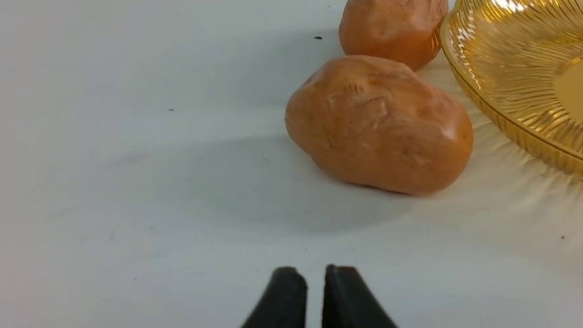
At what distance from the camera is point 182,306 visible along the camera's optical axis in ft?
0.85

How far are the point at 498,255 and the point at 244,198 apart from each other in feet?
0.42

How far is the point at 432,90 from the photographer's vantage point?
10.89 inches

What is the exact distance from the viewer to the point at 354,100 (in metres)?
0.27

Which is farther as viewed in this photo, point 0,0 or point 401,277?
point 0,0

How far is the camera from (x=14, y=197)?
31.4cm

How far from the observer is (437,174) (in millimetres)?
273

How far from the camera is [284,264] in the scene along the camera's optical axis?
0.27 meters

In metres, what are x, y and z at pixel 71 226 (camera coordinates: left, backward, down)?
(0.109, -0.297, 0.031)

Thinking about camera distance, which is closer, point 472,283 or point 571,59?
point 472,283

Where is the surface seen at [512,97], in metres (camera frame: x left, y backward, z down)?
(-0.132, -0.351, -0.039)

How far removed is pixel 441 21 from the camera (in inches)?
13.97

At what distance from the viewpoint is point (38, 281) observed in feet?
0.89

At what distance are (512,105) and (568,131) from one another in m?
0.04

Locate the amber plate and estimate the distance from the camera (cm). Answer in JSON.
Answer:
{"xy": [534, 71], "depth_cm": 37.2}

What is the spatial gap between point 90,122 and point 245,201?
0.395 ft

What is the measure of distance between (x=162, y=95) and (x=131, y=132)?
0.04 m
